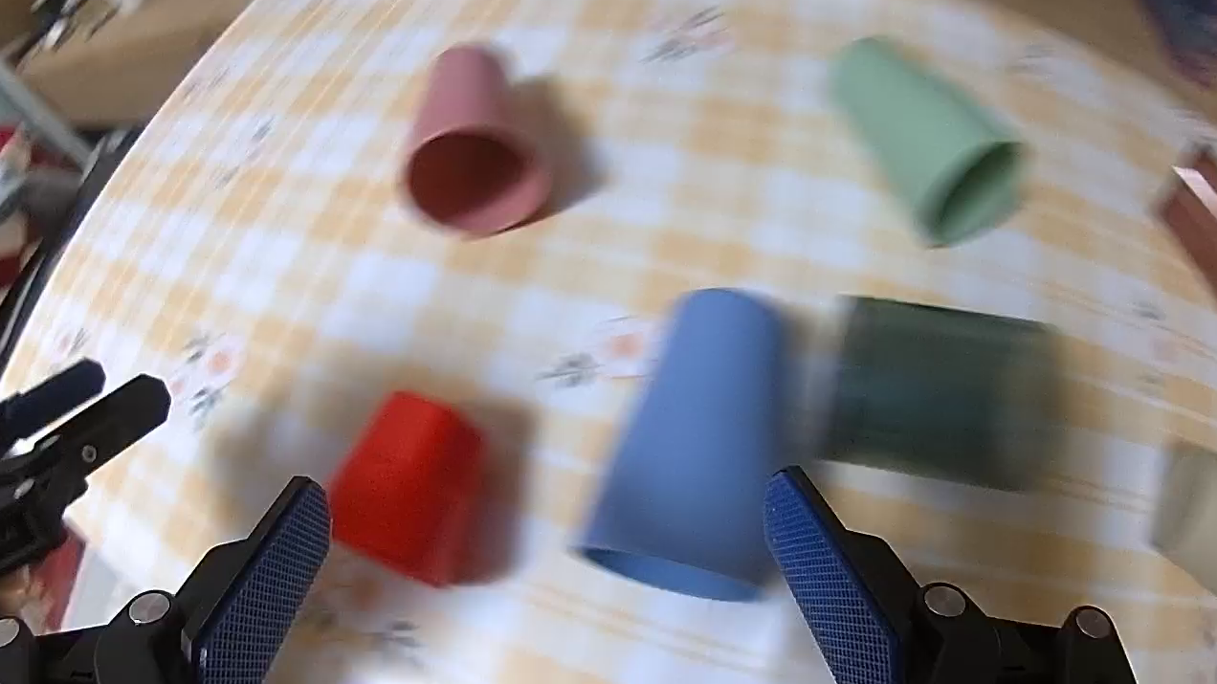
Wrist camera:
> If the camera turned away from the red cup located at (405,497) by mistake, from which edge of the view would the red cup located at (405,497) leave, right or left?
left
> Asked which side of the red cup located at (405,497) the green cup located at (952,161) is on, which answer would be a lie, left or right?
left
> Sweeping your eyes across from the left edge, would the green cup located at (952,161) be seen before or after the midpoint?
after
